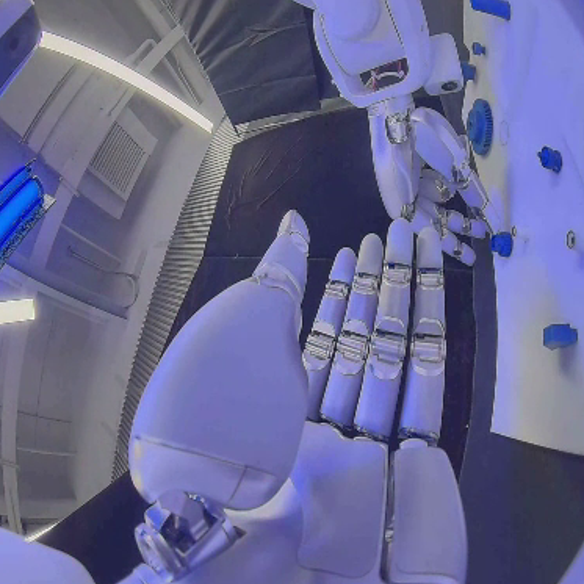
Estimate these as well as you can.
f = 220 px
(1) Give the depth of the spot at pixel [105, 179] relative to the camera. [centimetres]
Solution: 143.2
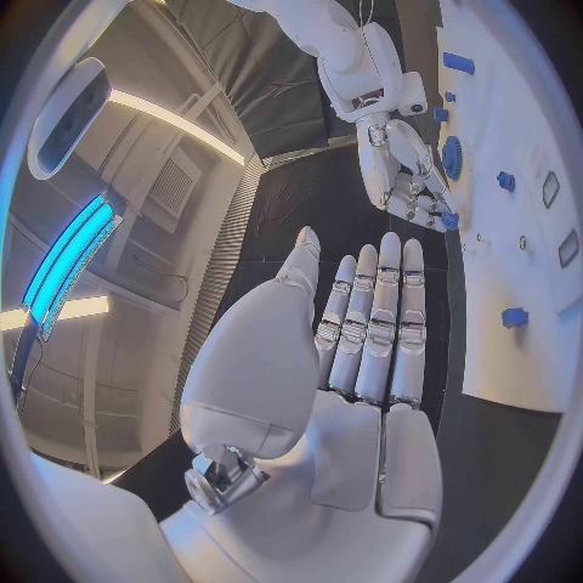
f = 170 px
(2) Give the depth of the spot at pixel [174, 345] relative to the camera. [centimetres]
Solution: 158.5
